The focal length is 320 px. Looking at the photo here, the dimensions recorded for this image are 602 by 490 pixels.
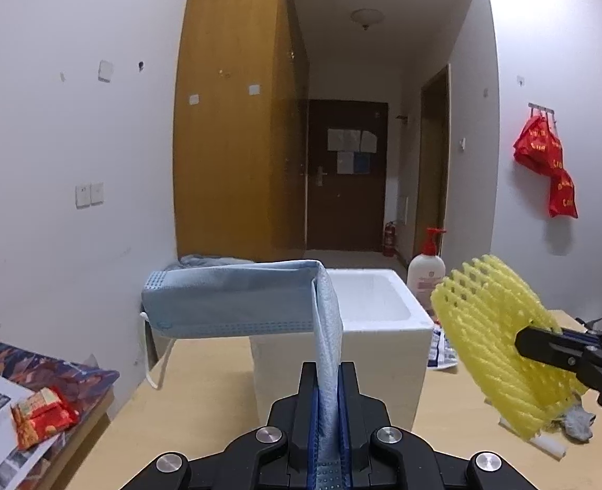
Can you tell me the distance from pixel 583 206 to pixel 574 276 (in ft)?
1.58

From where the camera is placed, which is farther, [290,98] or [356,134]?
[356,134]

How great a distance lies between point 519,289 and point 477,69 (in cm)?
217.6

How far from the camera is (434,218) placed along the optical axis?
2.94 metres

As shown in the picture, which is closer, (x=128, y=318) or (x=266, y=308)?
(x=266, y=308)

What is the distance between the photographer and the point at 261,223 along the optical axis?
6.000 feet

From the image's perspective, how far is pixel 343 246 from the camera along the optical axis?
14.490 ft

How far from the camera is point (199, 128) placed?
1.74 m

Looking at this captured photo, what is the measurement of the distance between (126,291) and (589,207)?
2743 millimetres

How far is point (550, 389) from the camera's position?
0.441 ft

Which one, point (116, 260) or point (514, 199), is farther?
point (514, 199)

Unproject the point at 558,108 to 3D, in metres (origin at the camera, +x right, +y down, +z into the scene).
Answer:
(1.539, -0.924, 1.384)

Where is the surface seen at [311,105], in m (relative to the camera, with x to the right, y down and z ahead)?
(0.115, -1.883, 4.062)

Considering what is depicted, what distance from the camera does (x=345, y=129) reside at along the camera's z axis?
4094 mm

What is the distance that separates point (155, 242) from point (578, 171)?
2576 millimetres

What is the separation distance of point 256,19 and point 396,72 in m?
2.89

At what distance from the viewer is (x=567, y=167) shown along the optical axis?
1.46 meters

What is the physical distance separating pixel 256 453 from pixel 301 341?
21.2cm

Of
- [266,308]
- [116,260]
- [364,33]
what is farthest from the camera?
[364,33]

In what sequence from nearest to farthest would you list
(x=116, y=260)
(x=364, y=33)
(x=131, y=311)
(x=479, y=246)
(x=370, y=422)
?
(x=370, y=422) → (x=116, y=260) → (x=131, y=311) → (x=479, y=246) → (x=364, y=33)

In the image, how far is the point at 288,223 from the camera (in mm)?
2638

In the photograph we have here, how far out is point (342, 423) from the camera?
0.08 m

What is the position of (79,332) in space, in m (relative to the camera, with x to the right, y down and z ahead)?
(-0.856, 0.296, 0.987)
